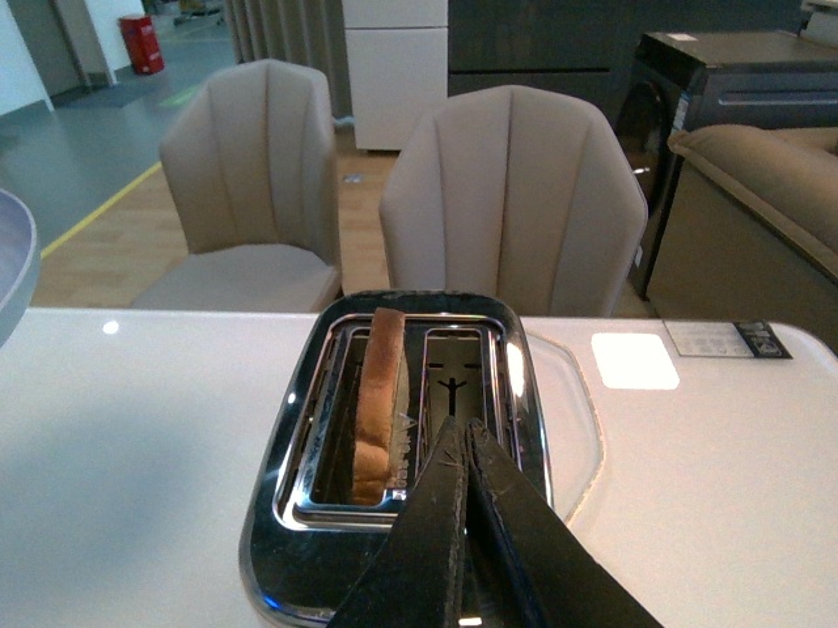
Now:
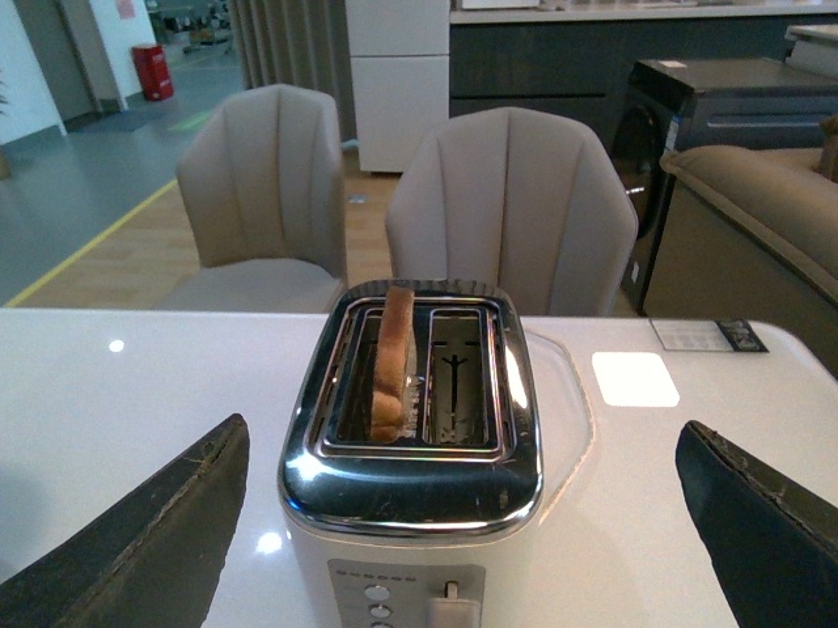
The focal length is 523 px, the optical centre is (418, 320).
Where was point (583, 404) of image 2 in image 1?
[592, 418]
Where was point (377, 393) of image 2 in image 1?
[360, 443]
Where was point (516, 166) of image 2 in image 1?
[519, 149]
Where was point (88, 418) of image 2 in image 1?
[54, 433]
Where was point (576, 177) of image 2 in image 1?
[583, 161]
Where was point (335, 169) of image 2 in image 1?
[327, 150]
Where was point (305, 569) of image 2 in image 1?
out of view
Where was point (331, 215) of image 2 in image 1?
[324, 199]
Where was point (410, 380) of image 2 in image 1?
[399, 422]
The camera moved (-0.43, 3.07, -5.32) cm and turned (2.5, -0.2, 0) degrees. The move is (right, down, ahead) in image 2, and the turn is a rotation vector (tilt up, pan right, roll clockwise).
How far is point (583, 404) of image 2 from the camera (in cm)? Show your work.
In image 1: (592, 418)
Lens distortion: small
With the camera's turn undone = (592, 418) rotated by (-2.5, 0.2, 0) degrees = (596, 442)
Shift in y = 442 - 404 = 38 px
Pixels from centre = 442 - 320 = 122 px
Depth = (focal length · move down - pixels from centre · move ahead) / shift = (523 · 3.07 - 122 · (-5.32)) / 38 = (1605.61 - (-649.04)) / 38 = 2254.65 / 38 = 59.3 cm
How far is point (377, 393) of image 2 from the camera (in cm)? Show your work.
In image 1: (360, 443)
Lens distortion: small
With the camera's turn undone = (360, 443) rotated by (-2.5, 0.2, 0) degrees = (361, 467)
Shift in y = 467 - 393 = 74 px
Pixels from centre = 467 - 320 = 147 px
Depth = (focal length · move down - pixels from centre · move ahead) / shift = (523 · 3.07 - 147 · (-5.32)) / 74 = (1605.61 - (-782.04)) / 74 = 2387.65 / 74 = 32.3 cm
